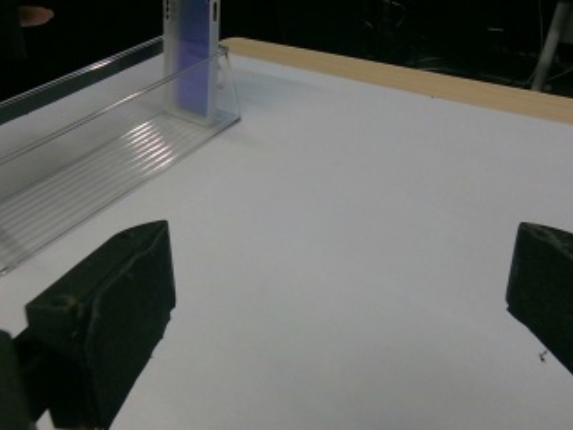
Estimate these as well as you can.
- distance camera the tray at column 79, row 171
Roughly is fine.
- 37 centimetres, roughly.
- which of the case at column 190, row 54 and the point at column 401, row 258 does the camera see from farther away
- The case at column 190, row 54, I'd say.
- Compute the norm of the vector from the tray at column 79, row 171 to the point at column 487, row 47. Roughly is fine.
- That's roughly 181 centimetres.
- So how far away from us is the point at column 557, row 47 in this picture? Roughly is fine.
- The point at column 557, row 47 sits about 132 centimetres away.
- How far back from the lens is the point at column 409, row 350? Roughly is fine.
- Around 20 centimetres.
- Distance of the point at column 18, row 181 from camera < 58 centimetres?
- Yep
